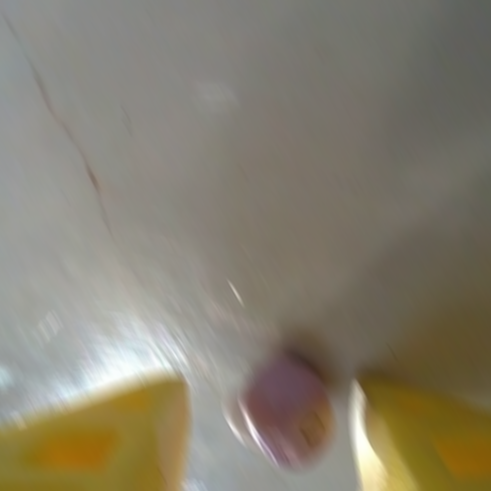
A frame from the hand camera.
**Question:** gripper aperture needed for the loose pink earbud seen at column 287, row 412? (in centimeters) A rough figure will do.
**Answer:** Approx. 2 centimetres.

